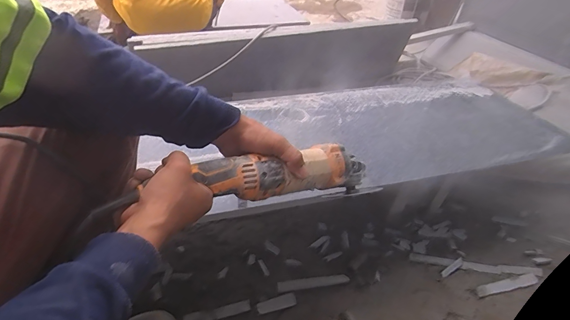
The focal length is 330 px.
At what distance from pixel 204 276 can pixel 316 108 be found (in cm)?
48.4

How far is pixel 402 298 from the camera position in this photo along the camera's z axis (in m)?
0.668

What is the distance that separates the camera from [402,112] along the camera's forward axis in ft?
2.872

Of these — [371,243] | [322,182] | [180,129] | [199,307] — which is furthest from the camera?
[371,243]

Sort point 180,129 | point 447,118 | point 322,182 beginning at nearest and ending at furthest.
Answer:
point 180,129 → point 322,182 → point 447,118

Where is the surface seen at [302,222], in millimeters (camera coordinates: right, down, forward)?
(41, 156, 814)

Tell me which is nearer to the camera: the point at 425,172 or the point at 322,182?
the point at 322,182

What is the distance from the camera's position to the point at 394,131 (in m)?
0.801

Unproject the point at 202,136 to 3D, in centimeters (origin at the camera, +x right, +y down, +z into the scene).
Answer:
(-11.8, -3.3, 46.0)

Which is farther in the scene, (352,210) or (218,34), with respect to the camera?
(218,34)

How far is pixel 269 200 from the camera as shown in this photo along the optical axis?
0.580 meters

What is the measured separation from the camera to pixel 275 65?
3.726 ft

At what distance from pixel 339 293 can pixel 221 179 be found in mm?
386

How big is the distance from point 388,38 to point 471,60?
498mm

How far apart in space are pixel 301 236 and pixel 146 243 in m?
0.521

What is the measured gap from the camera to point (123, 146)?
16.83 inches

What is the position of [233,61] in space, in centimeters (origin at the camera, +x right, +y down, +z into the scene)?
(-17.7, -33.1, 111.0)

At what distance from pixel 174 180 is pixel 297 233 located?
18.95 inches

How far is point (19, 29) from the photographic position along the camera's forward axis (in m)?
0.280

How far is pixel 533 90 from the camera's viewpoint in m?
1.189

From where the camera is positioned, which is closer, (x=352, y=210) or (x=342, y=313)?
(x=342, y=313)

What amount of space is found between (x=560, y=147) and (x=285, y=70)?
30.23 inches

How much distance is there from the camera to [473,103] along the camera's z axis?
936 millimetres
